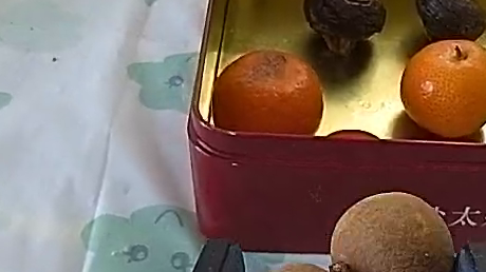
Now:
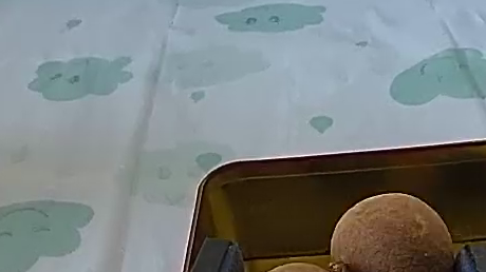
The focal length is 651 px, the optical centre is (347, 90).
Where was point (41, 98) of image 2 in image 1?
out of view
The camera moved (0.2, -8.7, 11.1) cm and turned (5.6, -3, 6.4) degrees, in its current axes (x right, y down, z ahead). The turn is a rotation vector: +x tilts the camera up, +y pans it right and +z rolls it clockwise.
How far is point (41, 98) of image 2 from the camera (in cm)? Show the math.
Match in image 1: out of view, so can't triangulate
Depth by eye ≈ 33.7 cm
